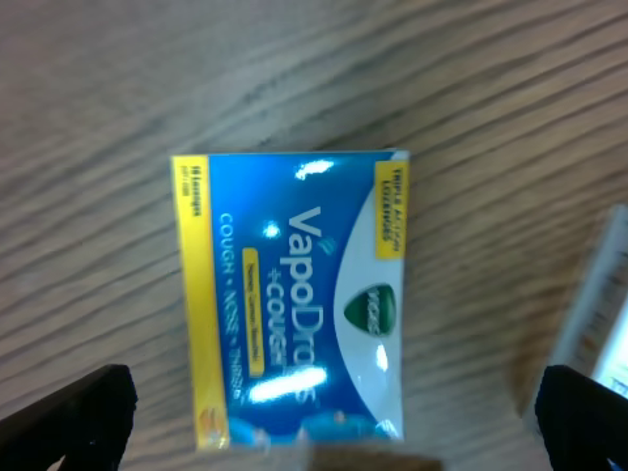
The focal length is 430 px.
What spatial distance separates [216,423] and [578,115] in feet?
0.63

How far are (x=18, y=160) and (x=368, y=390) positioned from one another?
0.17 m

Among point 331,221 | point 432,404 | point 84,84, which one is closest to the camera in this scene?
point 331,221

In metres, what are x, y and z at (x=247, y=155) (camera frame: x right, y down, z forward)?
(-0.022, -0.028, 0.146)

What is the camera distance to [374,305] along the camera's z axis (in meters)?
0.15

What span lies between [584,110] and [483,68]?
0.05m

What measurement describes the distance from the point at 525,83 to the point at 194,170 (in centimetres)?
13.5

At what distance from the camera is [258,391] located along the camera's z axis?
6.34 inches

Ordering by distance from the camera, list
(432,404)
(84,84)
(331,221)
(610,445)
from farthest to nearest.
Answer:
1. (432,404)
2. (84,84)
3. (331,221)
4. (610,445)

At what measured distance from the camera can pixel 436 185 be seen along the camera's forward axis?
176 millimetres

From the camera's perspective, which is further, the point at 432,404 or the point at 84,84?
the point at 432,404

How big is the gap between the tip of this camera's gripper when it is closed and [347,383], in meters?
0.07

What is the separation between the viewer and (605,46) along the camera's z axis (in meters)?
0.17

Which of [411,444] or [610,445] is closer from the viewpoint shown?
[610,445]

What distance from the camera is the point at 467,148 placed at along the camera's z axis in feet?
0.57

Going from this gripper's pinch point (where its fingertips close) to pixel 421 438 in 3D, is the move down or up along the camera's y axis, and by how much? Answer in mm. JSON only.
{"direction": "down", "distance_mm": 62}

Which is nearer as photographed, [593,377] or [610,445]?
[610,445]

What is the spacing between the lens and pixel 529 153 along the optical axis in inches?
6.85

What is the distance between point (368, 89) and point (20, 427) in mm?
151

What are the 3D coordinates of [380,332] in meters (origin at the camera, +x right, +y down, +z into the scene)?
(0.024, 0.036, 0.155)

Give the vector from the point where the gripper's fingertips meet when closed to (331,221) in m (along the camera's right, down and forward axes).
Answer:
(0.003, -0.039, 0.053)

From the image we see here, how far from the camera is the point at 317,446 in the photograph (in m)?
0.20

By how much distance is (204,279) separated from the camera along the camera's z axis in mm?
153

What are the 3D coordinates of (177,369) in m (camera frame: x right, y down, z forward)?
(-0.061, 0.060, 0.192)

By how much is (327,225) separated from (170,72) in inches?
3.47

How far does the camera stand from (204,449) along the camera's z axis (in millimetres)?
200

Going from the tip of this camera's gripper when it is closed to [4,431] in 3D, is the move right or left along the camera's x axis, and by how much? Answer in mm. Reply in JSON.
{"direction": "left", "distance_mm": 51}
